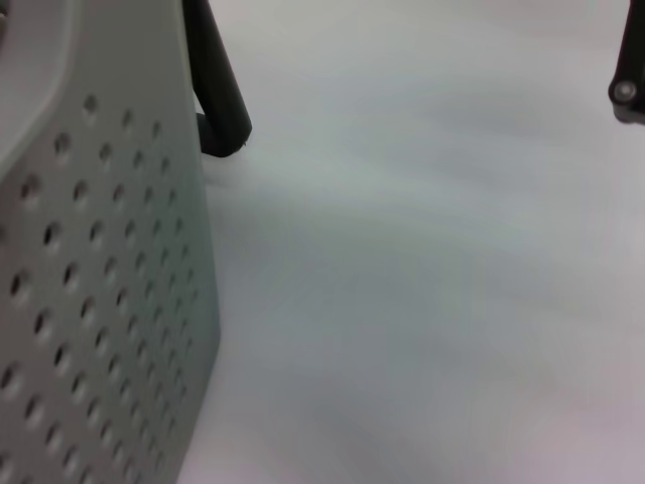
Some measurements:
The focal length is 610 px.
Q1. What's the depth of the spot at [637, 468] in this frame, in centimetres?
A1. 20.3

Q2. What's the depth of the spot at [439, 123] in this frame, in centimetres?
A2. 32.1

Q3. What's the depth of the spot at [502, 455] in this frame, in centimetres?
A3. 20.6

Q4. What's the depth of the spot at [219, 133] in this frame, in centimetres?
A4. 26.8

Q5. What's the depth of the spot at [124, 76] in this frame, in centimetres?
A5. 11.3

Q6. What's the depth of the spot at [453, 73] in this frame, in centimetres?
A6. 35.1

